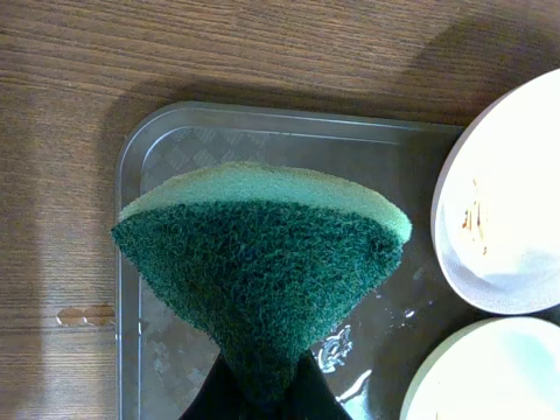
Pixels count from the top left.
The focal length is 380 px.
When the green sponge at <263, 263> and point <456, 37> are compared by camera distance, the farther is point <456, 37>.
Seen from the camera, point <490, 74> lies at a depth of 28.2 cm.
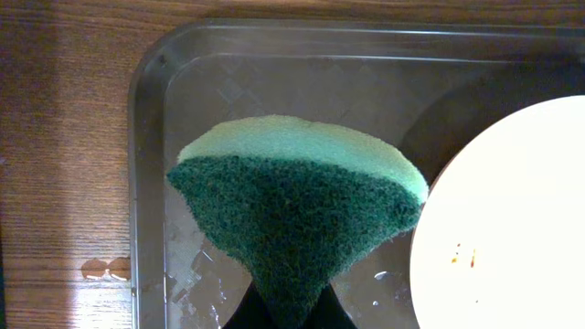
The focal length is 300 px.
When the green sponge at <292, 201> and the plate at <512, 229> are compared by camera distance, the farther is the plate.
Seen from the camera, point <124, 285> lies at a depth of 18.7 cm.
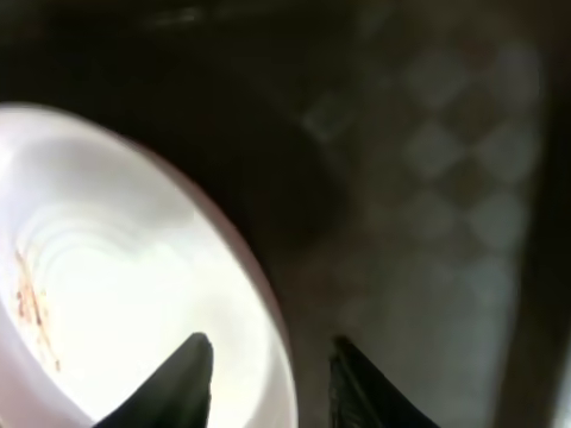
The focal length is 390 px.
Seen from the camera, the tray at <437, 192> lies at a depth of 10.9 cm.
